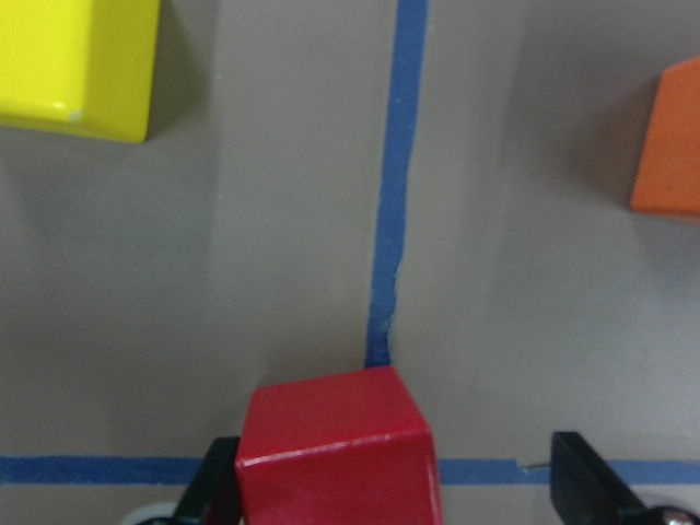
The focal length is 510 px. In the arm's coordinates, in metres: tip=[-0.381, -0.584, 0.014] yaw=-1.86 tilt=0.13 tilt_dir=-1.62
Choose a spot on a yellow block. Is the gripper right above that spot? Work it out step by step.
Yellow block: at (77, 57)
Going straight down, the gripper lands at: (392, 446)
Offset right in the image ~ -0.072 m
Offset up in the image ~ 0.106 m
Image right, in the arm's axes = (cos(yaw), sin(yaw)) = (cos(-1.86), sin(-1.86)) = (-0.285, -0.958)
Image up, in the arm's axes = (-sin(yaw), cos(yaw)) = (0.958, -0.285)
Move = offset right * image right + offset up * image up = -0.072 * (-0.285, -0.958) + 0.106 * (0.958, -0.285) = (0.122, 0.039) m
Goal = tip + move = (-0.381, -0.584) + (0.122, 0.039) = (-0.259, -0.545) m
Length of the move = sqrt(0.122**2 + 0.039**2) = 0.128 m
Lined up (within 0.02 m)? 0.128 >= 0.02, so no
